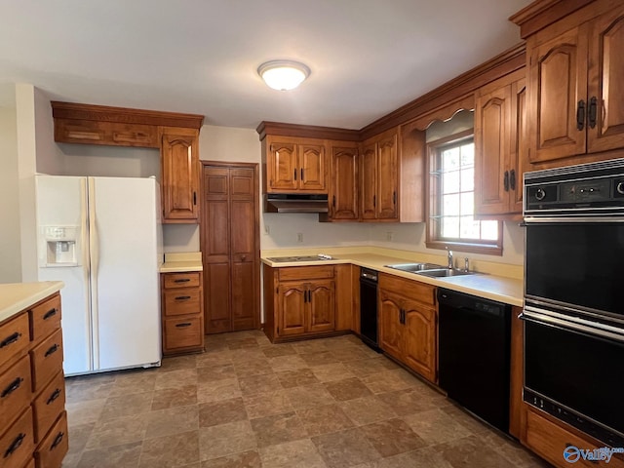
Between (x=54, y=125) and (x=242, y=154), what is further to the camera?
(x=242, y=154)

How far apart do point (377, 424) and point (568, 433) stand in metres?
1.04

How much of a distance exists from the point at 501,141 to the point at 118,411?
10.6 feet

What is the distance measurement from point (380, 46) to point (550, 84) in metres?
0.98

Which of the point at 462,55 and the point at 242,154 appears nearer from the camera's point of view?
the point at 462,55

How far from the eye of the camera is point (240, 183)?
4.15m

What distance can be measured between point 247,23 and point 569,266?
6.78 ft

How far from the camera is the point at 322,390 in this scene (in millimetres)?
2705

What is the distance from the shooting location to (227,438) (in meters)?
2.12

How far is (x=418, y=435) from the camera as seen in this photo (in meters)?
2.13

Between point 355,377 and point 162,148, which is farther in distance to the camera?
point 162,148

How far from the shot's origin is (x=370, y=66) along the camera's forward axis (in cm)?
247

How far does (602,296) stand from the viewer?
4.91 feet

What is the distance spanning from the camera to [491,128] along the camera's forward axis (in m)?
2.40

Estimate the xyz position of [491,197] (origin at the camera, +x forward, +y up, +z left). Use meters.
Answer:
(2.39, 0.25, -1.25)

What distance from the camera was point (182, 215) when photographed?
3.61 m

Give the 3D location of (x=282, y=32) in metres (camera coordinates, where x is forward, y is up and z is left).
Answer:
(2.00, 1.17, 0.17)

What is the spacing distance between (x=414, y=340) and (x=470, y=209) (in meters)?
1.32

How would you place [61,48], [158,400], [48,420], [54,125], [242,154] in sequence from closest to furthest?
[48,420] → [61,48] → [158,400] → [54,125] → [242,154]

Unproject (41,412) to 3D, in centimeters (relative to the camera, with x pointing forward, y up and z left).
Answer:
(160, -83, 126)

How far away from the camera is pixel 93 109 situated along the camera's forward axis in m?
3.26

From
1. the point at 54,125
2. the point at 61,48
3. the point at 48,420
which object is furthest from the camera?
the point at 54,125

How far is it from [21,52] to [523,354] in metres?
3.57
